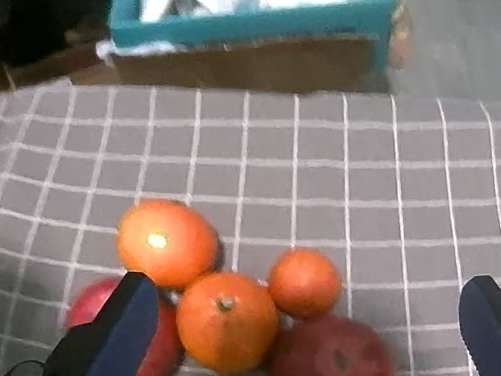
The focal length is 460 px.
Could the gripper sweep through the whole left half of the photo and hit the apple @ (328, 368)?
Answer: no
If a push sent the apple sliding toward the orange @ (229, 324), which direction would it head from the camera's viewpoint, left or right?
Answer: left
